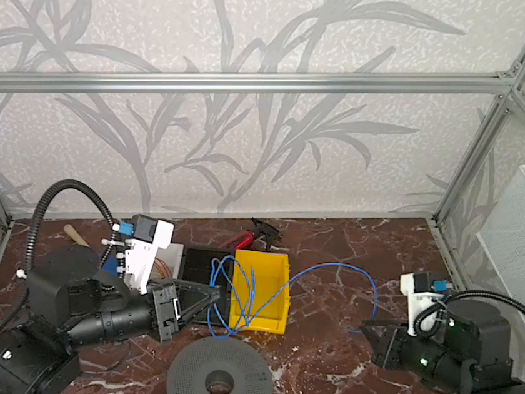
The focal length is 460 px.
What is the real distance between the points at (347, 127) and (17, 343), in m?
0.90
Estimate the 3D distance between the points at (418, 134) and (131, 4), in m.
0.71
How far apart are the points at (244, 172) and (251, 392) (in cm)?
56.8
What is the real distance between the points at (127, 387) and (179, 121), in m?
0.60
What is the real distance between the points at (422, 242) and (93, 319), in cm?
97.7
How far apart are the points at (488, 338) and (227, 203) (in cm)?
80.4
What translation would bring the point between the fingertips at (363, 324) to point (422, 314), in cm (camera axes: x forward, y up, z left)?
-11.6, 3.0, -4.1
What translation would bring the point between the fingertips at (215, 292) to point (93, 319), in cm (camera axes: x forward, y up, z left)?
-8.6, -2.4, 13.7
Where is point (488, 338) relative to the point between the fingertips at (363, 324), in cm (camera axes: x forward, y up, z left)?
-22.2, 1.6, -6.6
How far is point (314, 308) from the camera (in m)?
1.06
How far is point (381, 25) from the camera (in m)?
0.91
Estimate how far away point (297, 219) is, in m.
1.23
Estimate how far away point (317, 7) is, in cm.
87.9
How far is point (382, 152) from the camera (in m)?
1.14
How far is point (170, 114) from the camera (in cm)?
104.9
